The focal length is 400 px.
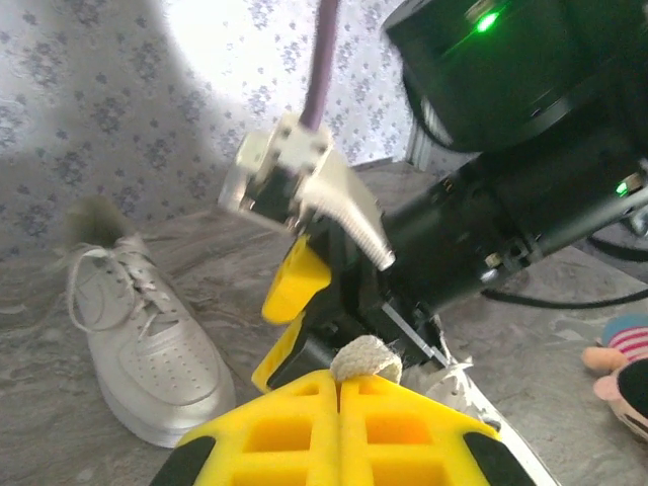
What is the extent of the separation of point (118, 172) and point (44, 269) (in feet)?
0.534

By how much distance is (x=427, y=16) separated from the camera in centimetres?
12.7

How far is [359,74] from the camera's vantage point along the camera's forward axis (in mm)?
764

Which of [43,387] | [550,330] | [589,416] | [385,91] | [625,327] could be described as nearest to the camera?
[43,387]

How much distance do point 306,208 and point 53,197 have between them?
0.518 m

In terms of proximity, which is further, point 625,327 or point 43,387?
point 625,327

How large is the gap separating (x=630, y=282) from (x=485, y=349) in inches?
12.90

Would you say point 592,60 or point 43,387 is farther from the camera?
point 43,387

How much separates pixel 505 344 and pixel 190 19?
58.6cm

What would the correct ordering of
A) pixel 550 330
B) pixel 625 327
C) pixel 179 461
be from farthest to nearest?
pixel 550 330 > pixel 625 327 > pixel 179 461

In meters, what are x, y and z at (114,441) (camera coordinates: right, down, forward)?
(-0.183, 0.170, 0.336)

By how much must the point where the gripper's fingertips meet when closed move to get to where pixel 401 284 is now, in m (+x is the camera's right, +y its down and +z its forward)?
(0.032, -0.016, 0.092)

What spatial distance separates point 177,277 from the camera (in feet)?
1.697

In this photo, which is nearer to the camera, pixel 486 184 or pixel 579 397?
pixel 486 184

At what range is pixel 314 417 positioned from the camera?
2.74 inches

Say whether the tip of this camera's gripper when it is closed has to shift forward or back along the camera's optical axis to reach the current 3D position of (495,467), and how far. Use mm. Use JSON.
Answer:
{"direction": "back", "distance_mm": 38}

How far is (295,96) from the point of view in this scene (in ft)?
2.282

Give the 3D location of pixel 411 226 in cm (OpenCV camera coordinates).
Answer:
(3.8, -0.8, 18.3)

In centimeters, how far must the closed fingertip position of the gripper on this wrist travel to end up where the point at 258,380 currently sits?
12.7

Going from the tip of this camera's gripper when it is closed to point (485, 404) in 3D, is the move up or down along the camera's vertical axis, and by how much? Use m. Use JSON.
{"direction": "down", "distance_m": 0.102}

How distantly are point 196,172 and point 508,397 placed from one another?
54.3 centimetres

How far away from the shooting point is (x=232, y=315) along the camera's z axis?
0.472 metres

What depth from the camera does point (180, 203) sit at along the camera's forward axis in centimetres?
65.3

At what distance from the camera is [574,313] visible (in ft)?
1.772

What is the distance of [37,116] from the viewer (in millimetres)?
477

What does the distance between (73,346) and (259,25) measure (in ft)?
1.642

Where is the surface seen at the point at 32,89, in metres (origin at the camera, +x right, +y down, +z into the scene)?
(-0.347, -0.180, 0.460)
